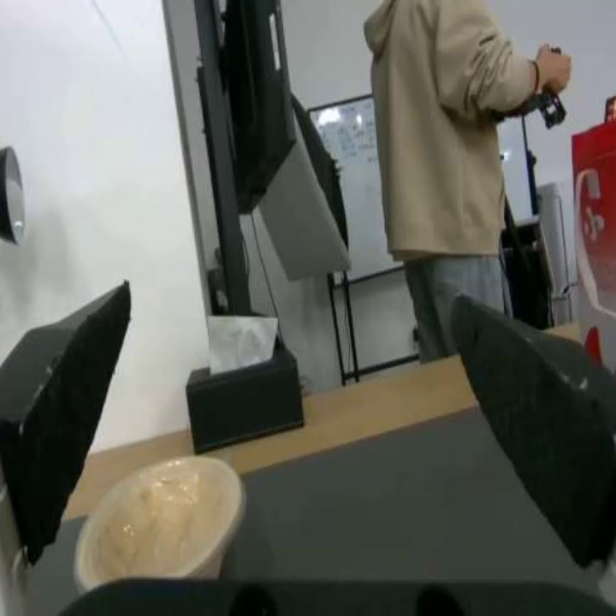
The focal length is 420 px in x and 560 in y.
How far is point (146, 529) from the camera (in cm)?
45.3
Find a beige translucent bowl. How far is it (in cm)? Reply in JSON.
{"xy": [168, 523], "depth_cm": 46.8}
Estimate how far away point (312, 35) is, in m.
3.098
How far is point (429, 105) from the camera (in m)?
1.257
